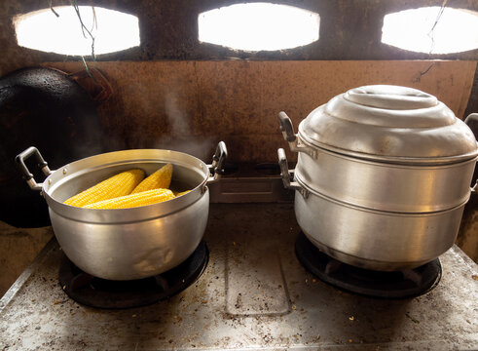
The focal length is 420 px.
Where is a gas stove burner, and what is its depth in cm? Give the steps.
Position in the image: (367, 277)
Endpoints: (299, 259), (433, 287)
Apparent size = √((433 − 299)² + (287 − 259)²) = 137 px
True size ≈ 24.6 cm
Depth = focal length × true size ÷ apparent size = 420 × 24.6 ÷ 137 = 75.4 cm
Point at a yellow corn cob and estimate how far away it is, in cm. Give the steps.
Position in the image: (134, 200)
Endpoints: (85, 208), (173, 194)
Apparent size = √((173 − 85)² + (208 − 194)²) = 89 px
True size ≈ 15.1 cm
Depth = focal length × true size ÷ apparent size = 420 × 15.1 ÷ 89 = 71.3 cm
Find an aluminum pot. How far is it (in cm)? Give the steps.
Position in the image: (133, 225)
Endpoints: (50, 214), (207, 212)
Apparent size = √((207 − 50)² + (214 − 212)²) = 157 px
True size ≈ 25.2 cm
Depth = focal length × true size ÷ apparent size = 420 × 25.2 ÷ 157 = 67.4 cm
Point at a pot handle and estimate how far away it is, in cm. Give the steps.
Position in the image: (288, 175)
Endpoints: (277, 149), (305, 198)
Apparent size = √((305 − 277)² + (198 − 149)²) = 56 px
True size ≈ 10.1 cm
Depth = focal length × true size ÷ apparent size = 420 × 10.1 ÷ 56 = 75.8 cm
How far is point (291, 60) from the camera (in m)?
1.000
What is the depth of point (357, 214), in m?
0.661
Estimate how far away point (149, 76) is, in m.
1.005
